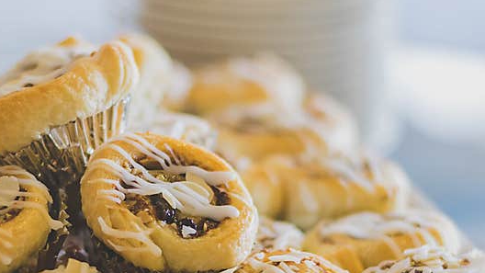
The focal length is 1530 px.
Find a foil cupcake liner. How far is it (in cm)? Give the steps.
Pixel: (69, 148)
Opposite edges: (28, 171), (129, 102)
Size in pixels = √((129 − 28)² + (171 − 102)²) = 122 px
Actual size ≈ 5.7 cm
Distance = focal length × actual size / size in pixels = 1530 × 5.7 / 122 = 71.5 cm
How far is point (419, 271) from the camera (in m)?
0.72
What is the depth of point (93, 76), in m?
0.70
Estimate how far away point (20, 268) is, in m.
0.69
